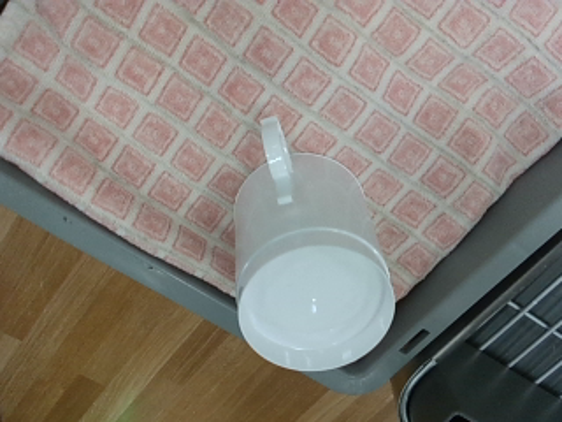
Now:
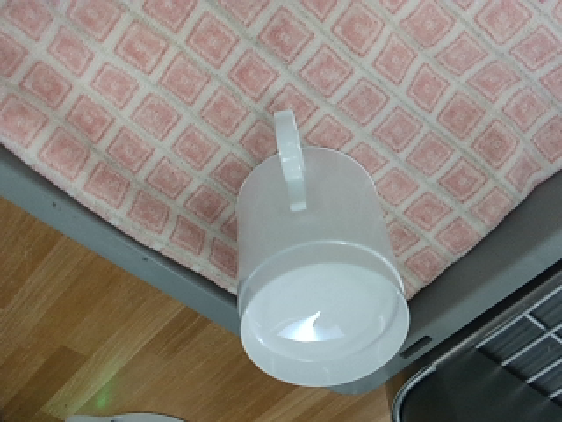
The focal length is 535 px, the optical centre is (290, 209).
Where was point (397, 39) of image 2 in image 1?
[370, 49]
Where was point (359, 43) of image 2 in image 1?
[334, 54]
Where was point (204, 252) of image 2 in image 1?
[206, 258]
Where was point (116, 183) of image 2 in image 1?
[121, 197]
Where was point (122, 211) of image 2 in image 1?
[127, 222]
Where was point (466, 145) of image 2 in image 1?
[443, 143]
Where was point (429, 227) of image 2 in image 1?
[416, 224]
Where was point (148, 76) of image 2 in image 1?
[146, 97]
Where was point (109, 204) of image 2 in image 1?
[115, 216]
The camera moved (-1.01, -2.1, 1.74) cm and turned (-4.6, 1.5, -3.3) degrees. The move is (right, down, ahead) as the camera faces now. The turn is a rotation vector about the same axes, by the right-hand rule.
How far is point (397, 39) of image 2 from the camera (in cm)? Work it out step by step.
In image 1: (370, 49)
Lens distortion: small
Corrected for the turn = (370, 49) rotated by (4.6, -1.5, 3.3) degrees = (368, 6)
Disparity in y = 6 - 39 = -33 px
Pixels from centre = 6 - 209 = -203 px
Depth = (focal length * move down - pixels from centre * move ahead) / disparity = (535 * (-2.1) - (-203) * 1.74) / (-33) = (-1123.5 - (-353.22)) / (-33) = -770.28 / (-33) = 23.3 cm
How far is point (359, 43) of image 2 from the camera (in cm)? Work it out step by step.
In image 1: (334, 54)
Lens distortion: small
Corrected for the turn = (334, 54) rotated by (4.6, -1.5, 3.3) degrees = (331, 9)
Disparity in y = 9 - 43 = -34 px
Pixels from centre = 9 - 209 = -200 px
Depth = (focal length * move down - pixels from centre * move ahead) / disparity = (535 * (-2.1) - (-200) * 1.74) / (-34) = (-1123.5 - (-348)) / (-34) = -775.5 / (-34) = 22.8 cm
